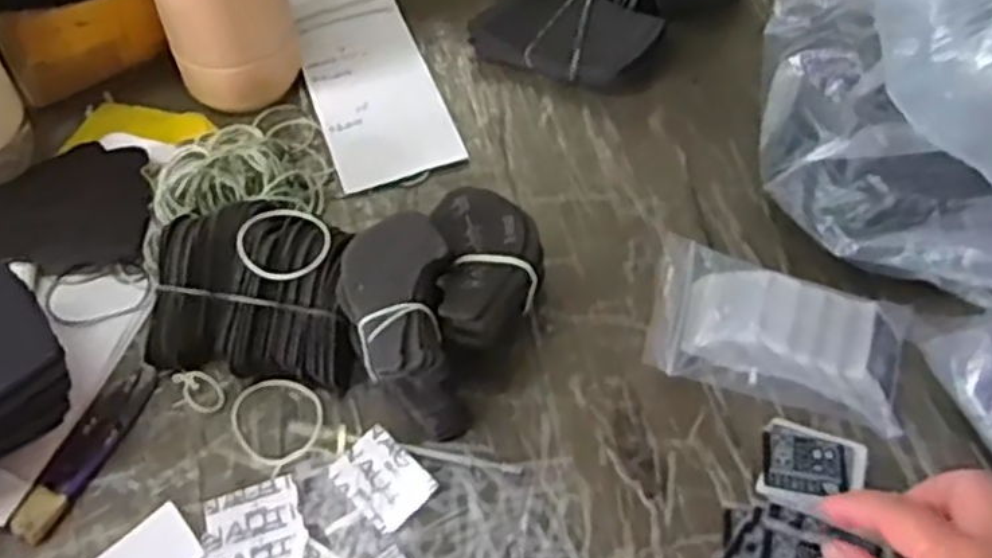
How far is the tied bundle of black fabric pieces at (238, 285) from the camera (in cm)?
51.2
